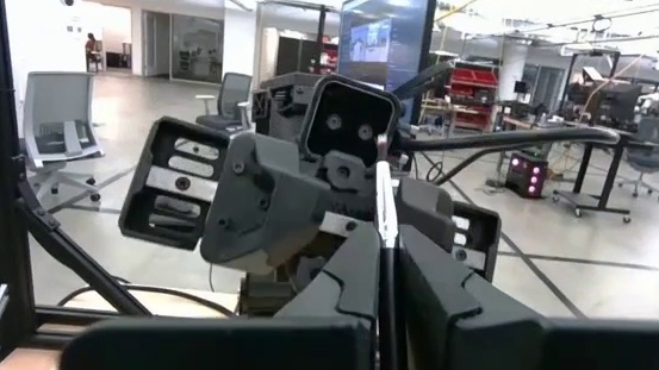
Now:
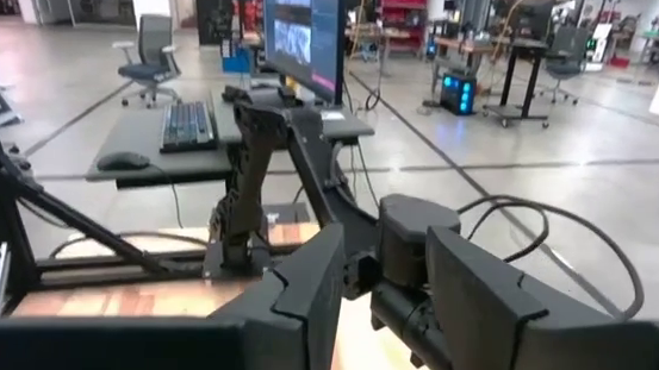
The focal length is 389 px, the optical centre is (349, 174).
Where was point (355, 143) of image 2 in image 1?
hidden
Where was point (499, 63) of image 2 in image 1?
[574, 149]
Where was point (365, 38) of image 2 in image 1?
[431, 111]
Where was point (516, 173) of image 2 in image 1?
[592, 270]
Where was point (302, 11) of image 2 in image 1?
[376, 68]
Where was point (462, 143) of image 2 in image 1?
[529, 229]
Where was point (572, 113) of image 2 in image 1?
[658, 210]
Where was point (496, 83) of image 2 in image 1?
[569, 169]
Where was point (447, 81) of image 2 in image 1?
[515, 161]
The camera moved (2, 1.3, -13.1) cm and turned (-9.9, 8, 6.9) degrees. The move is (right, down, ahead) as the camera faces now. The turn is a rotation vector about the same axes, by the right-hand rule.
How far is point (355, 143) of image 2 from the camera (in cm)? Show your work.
Match in image 1: hidden, so can't triangulate
Depth by eye ≈ 119.9 cm
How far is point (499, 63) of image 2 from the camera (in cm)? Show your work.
Match in image 1: (574, 149)
Lens distortion: small
Without the rotation = (574, 149) rotated by (9.9, -8, -6.9) degrees = (504, 61)
Shift in x = 504 - 499 = 5 px, too small to triangulate
Depth by eye ≈ 567.7 cm
